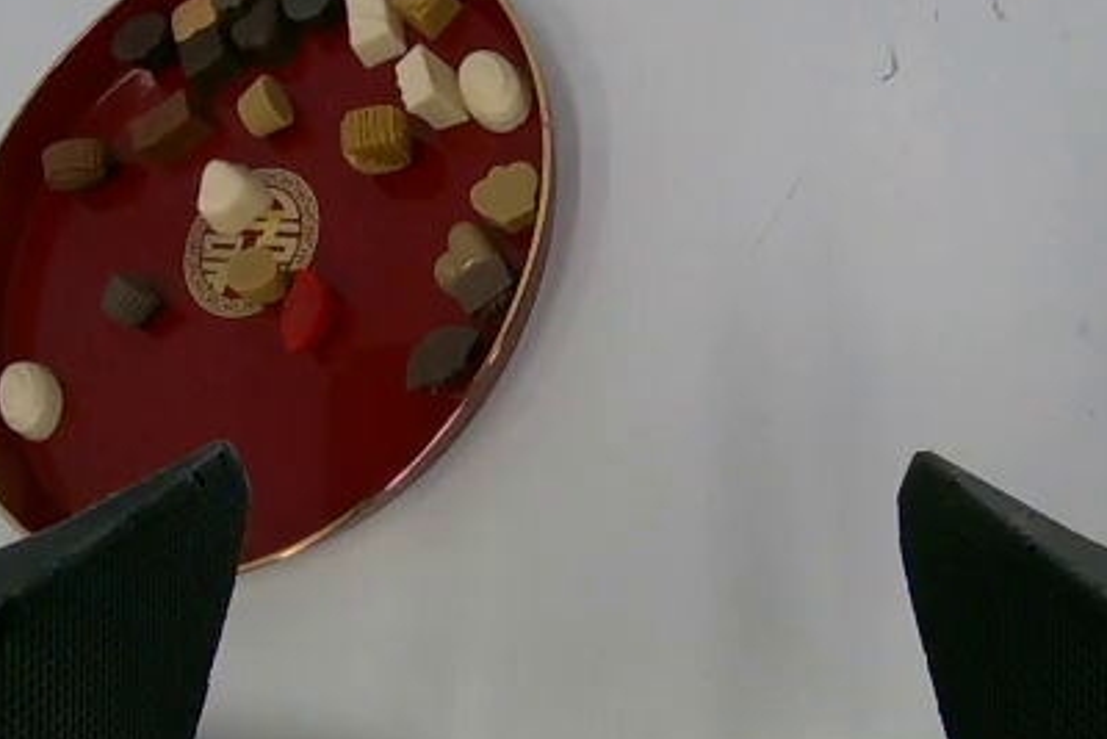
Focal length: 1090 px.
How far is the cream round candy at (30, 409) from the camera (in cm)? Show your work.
Real size ≈ 3.4 cm
Opposite edges: (30, 363), (30, 438)
Size in the image = 438 - 363 = 75 px
Depth = focal length × real size / size in the image = 1090 × 3.4 / 75 = 49.4 cm
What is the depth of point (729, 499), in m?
0.369
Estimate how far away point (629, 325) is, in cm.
40.3
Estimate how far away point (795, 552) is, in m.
0.356
